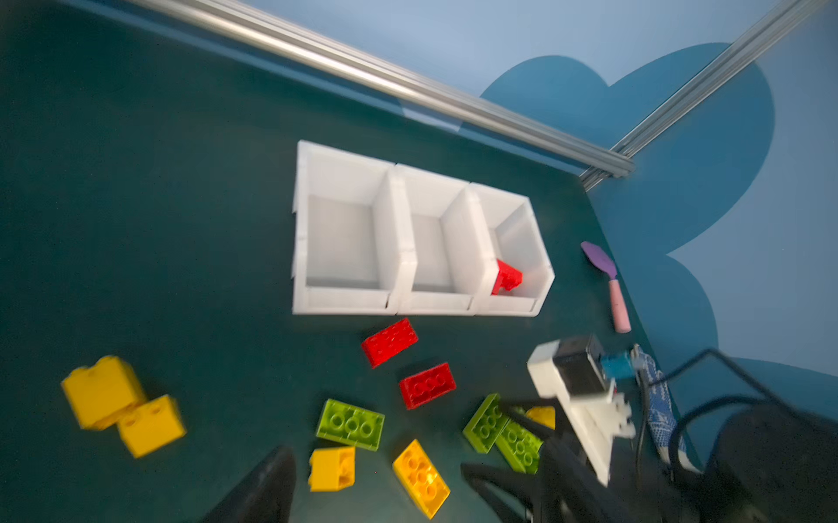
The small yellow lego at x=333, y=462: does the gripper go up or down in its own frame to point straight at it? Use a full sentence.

To aim directly at the small yellow lego at x=333, y=462, the end effector must shift, in its own frame, down.

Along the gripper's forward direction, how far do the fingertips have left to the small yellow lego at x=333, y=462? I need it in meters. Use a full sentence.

Along where the gripper points, the separation between its tips and the small yellow lego at x=333, y=462 is 0.12 meters.

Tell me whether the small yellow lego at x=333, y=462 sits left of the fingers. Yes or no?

yes

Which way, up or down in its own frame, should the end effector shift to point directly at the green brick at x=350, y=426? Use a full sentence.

In the gripper's frame, pointing straight at the green brick at x=350, y=426 requires the gripper to move down.

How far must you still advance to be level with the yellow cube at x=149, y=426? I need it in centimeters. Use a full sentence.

The axial distance from the jaws to the yellow cube at x=149, y=426 is 10 centimeters.

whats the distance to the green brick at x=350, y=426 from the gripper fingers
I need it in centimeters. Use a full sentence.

The distance from the fingertips to the green brick at x=350, y=426 is 24 centimeters.

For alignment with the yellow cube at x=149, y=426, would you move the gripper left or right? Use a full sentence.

For alignment with the yellow cube at x=149, y=426, the direction of travel is left.

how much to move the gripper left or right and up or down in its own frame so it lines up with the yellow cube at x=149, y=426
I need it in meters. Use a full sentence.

To center the yellow cube at x=149, y=426 on the tool axis, the gripper moves 0.21 meters left and 0.11 meters down.

